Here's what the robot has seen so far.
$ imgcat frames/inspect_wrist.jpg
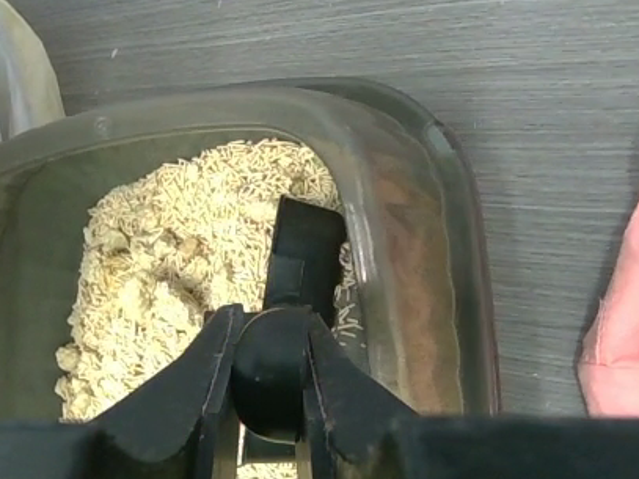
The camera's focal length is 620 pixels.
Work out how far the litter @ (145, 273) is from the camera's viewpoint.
0.329 m.
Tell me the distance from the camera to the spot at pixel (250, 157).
0.308 m.
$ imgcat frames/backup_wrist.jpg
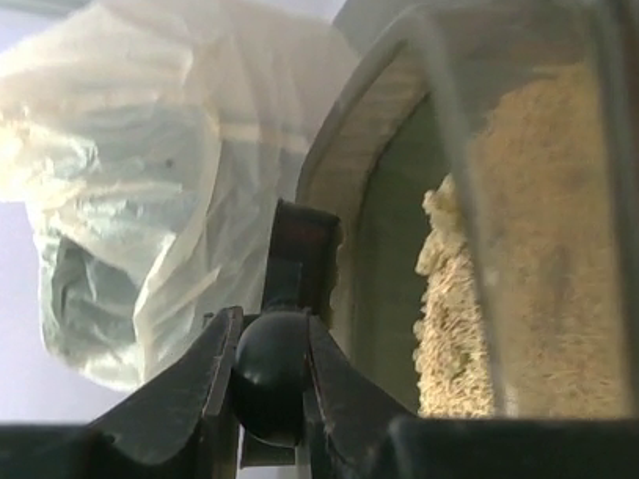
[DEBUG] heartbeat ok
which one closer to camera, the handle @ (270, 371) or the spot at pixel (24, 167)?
The handle @ (270, 371).
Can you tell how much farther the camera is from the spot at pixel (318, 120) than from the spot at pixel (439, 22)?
0.214 m.
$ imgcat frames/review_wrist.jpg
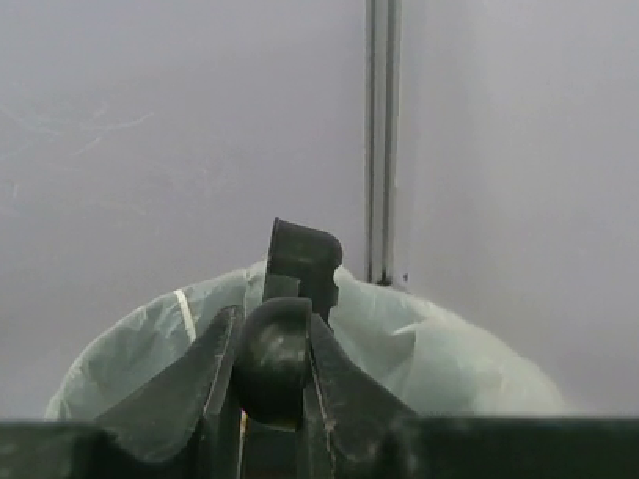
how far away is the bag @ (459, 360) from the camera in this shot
0.334 m.
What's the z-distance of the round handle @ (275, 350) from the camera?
0.110 m.
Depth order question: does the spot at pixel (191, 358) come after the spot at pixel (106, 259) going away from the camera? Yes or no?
No.
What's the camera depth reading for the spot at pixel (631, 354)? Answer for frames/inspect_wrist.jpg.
0.244 m.
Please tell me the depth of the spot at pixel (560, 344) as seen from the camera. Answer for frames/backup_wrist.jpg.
0.171 m.
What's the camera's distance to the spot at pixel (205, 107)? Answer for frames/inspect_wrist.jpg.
0.214 m.
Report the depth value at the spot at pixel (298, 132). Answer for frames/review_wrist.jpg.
0.740 m.
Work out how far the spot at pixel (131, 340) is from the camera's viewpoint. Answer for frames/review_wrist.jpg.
0.389 m.
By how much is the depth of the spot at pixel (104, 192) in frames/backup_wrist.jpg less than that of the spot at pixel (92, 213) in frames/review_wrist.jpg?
0.328 m.
